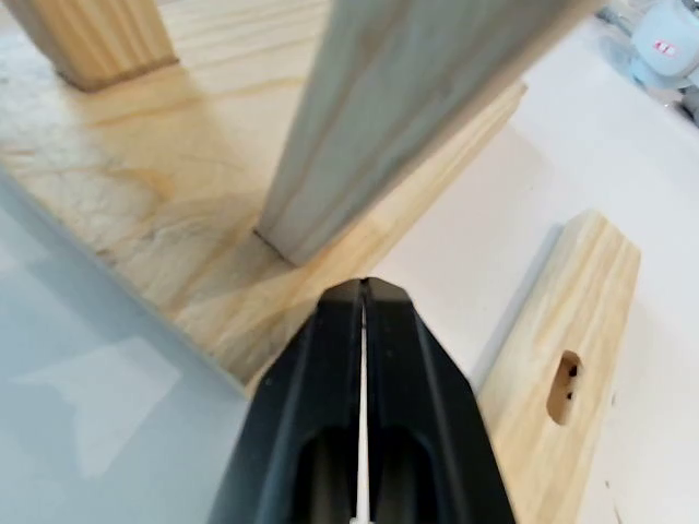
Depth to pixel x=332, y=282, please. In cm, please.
Estimated at 10.9 centimetres.
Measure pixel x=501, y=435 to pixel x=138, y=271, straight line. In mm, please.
Estimated: 123 millimetres.
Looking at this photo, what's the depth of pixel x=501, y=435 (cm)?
The camera is 11.0 centimetres from pixel x=501, y=435.
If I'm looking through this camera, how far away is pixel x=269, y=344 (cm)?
About 9.5 centimetres.
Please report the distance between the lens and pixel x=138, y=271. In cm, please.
Close to 9.4 centimetres.
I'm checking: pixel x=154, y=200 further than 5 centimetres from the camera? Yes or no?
Yes.
